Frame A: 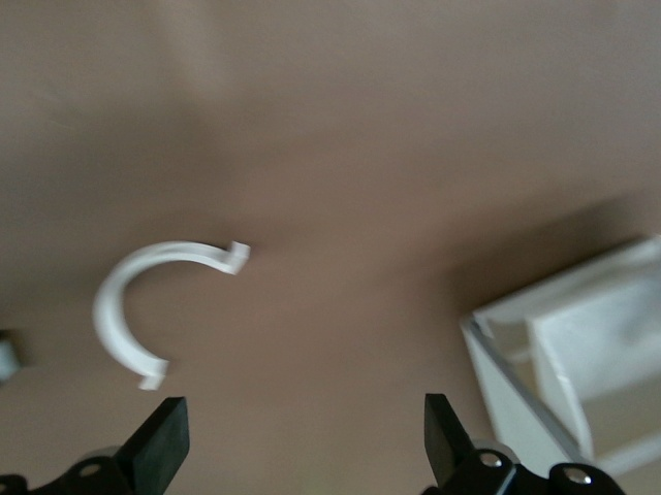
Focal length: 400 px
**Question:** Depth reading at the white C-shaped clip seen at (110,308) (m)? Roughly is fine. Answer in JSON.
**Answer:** {"estimate_m": 0.41}

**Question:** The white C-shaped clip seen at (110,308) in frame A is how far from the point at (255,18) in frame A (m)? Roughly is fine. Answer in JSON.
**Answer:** {"estimate_m": 0.31}

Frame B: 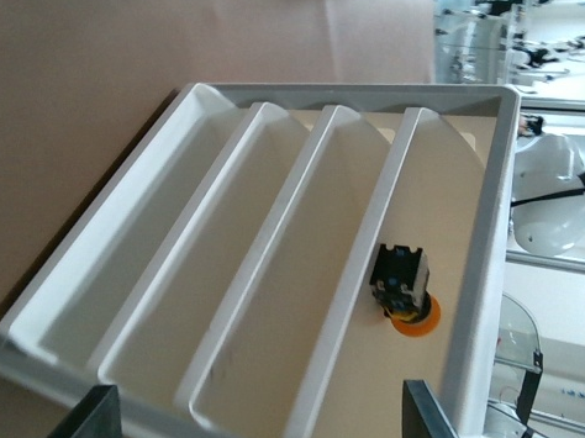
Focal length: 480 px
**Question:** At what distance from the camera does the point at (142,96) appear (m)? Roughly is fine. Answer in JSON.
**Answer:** {"estimate_m": 0.40}

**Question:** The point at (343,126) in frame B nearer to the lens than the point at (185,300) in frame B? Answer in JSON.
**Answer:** {"estimate": false}

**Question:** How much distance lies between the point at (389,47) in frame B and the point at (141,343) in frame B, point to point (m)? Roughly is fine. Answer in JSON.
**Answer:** {"estimate_m": 0.91}

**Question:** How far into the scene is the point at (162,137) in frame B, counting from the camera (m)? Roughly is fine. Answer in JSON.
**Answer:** {"estimate_m": 0.40}

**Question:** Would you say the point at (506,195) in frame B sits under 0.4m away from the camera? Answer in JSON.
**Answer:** {"estimate": true}

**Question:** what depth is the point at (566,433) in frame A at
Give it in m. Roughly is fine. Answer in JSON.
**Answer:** {"estimate_m": 0.35}

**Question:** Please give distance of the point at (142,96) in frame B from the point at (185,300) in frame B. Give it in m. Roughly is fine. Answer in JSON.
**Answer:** {"estimate_m": 0.19}

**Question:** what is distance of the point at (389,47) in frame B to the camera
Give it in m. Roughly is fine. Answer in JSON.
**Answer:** {"estimate_m": 1.03}

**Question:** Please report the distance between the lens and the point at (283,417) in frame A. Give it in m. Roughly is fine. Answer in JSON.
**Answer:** {"estimate_m": 0.52}

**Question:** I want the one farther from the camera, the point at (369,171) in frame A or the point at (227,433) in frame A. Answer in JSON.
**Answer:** {"estimate": "point at (227,433) in frame A"}

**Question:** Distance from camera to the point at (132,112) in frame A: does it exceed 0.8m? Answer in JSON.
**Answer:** {"estimate": false}

